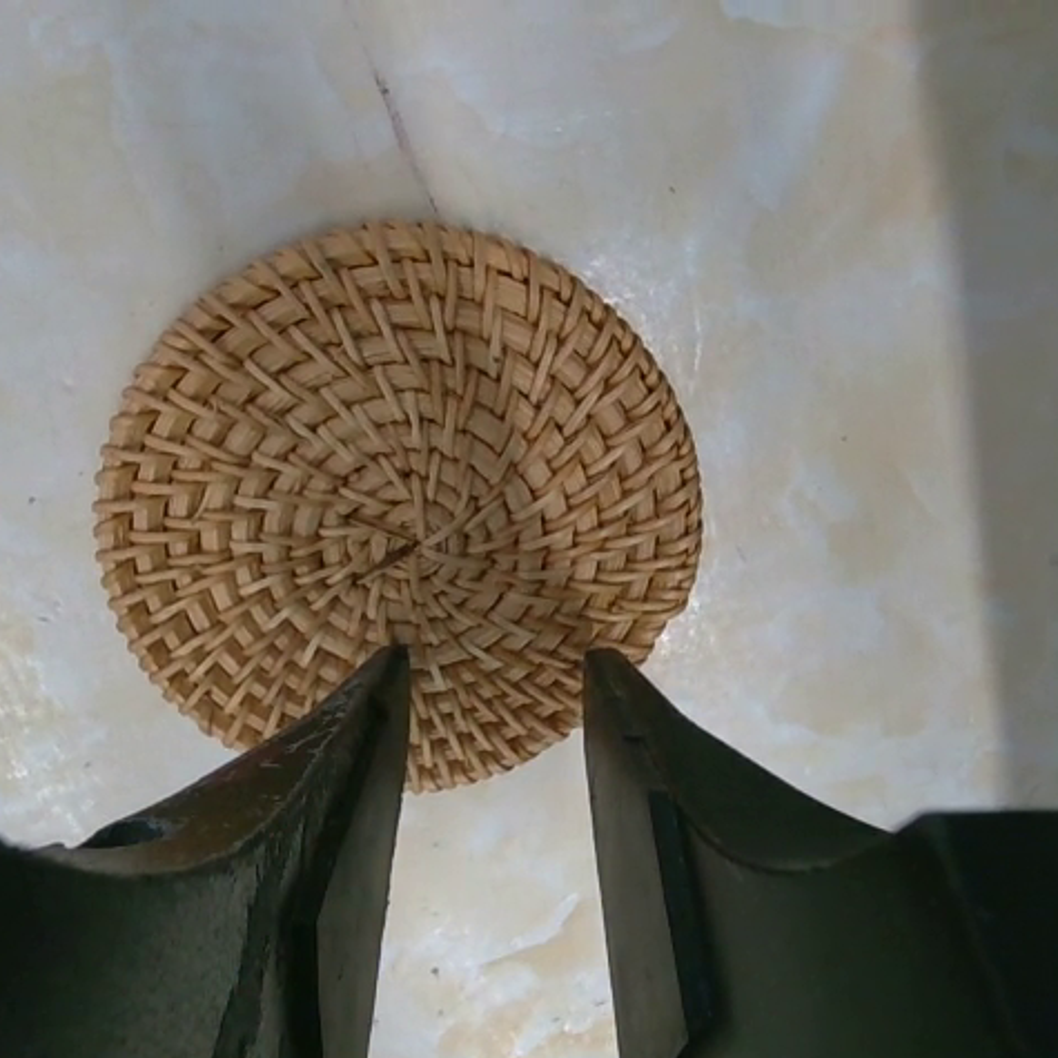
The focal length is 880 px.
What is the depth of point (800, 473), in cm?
15.5
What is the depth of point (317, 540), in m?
0.143
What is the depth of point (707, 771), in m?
0.091
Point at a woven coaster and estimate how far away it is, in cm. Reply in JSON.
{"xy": [397, 435], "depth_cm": 13.9}
